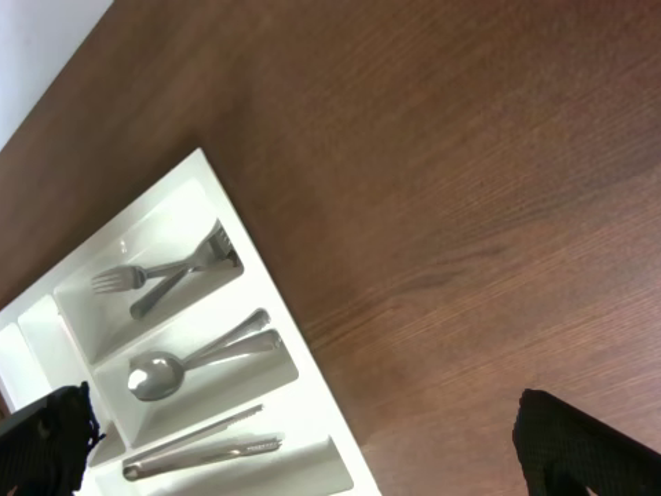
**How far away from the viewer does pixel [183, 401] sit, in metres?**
0.477 metres or so.

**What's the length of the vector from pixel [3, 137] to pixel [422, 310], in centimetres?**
approx 55.5 centimetres

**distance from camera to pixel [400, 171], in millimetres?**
The camera is 376 millimetres from pixel [400, 171].

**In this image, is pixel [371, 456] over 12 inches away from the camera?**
Yes

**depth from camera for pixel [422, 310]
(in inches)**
I'd say 15.1 inches.

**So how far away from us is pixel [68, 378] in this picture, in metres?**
0.523 metres from the camera.

